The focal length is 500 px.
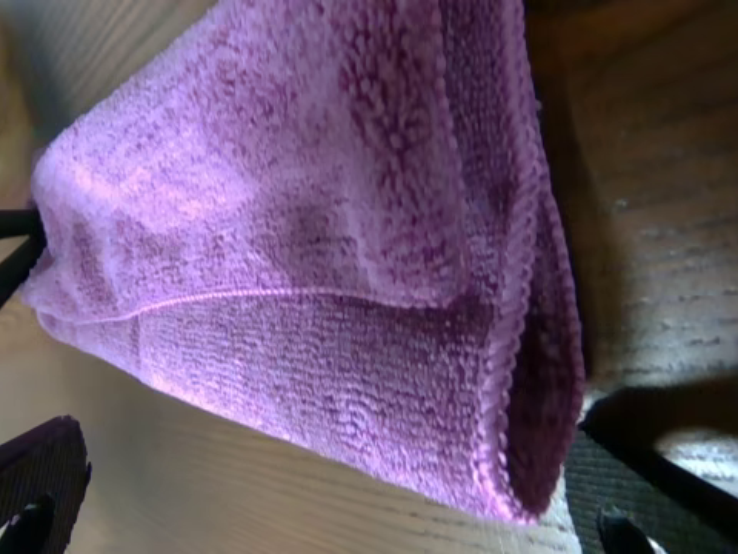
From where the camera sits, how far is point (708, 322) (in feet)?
0.271

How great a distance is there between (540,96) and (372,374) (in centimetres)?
5.7

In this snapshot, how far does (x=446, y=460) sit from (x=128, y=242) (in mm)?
144

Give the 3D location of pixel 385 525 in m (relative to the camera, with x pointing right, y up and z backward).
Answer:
(0.004, -0.071, -0.144)

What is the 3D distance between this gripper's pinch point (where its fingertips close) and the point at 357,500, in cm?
6.4

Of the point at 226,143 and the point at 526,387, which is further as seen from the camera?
the point at 226,143

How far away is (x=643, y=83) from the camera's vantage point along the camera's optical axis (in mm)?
80

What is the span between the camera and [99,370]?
0.927 ft

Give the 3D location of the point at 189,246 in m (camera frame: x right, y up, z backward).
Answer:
(-0.053, 0.009, -0.143)

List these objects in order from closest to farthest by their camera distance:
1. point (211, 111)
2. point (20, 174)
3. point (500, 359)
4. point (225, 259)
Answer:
1. point (500, 359)
2. point (211, 111)
3. point (225, 259)
4. point (20, 174)

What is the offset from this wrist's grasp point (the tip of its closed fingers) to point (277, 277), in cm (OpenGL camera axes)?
(-1.2, 3.4, -1.9)

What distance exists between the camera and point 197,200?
131 mm

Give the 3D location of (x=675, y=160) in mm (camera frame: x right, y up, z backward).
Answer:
(47, 18, -80)

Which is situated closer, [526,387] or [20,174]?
[526,387]

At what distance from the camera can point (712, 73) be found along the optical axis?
0.246 ft

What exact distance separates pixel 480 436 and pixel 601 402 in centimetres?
3.4

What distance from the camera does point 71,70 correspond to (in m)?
0.221

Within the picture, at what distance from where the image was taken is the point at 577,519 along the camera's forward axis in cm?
9.5

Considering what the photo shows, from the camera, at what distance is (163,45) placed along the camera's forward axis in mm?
164

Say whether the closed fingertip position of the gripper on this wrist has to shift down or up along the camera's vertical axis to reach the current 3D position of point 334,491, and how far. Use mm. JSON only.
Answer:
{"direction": "down", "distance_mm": 33}

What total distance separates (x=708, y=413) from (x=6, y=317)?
0.529 meters

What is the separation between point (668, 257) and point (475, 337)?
3.4 cm

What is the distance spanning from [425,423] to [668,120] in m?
0.059

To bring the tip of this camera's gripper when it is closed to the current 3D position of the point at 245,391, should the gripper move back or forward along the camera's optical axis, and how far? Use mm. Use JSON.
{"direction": "forward", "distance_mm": 25}

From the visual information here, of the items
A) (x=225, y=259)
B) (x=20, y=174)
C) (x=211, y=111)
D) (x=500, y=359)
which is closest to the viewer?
(x=500, y=359)

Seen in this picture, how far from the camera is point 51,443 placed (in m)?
0.078
